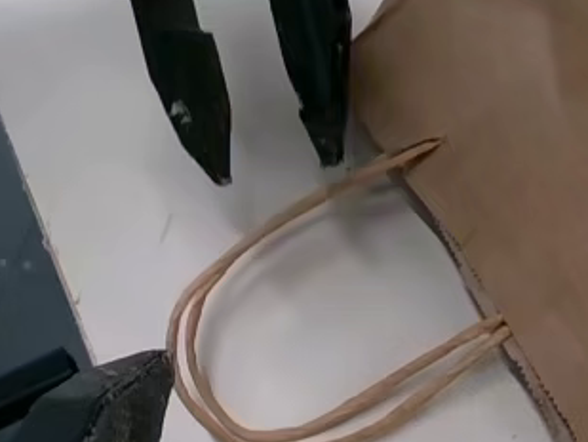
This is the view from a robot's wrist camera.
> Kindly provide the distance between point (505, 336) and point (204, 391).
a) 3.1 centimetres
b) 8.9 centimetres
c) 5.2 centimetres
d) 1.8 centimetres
b
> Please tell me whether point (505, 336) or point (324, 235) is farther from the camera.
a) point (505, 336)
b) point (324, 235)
b
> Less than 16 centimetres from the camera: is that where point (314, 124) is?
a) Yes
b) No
b
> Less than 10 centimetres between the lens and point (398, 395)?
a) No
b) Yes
a
